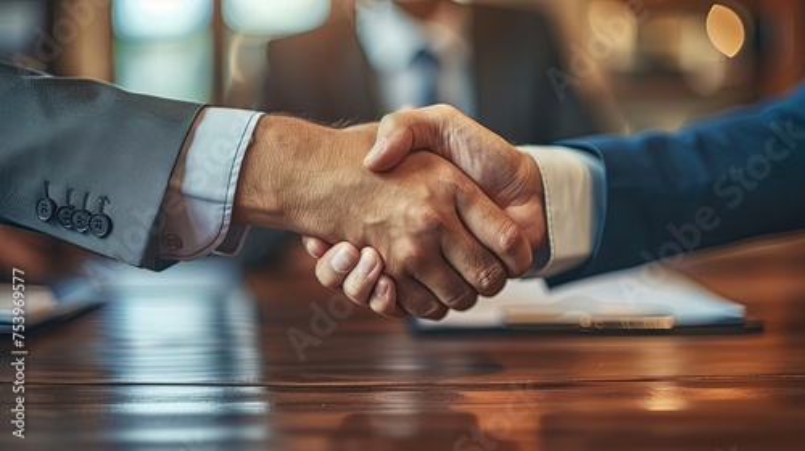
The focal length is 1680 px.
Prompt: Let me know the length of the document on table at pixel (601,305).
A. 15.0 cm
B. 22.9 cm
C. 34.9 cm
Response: B.

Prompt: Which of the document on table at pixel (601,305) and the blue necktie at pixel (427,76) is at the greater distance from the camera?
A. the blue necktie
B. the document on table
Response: A.

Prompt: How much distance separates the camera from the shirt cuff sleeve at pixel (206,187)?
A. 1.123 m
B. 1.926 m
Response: A.

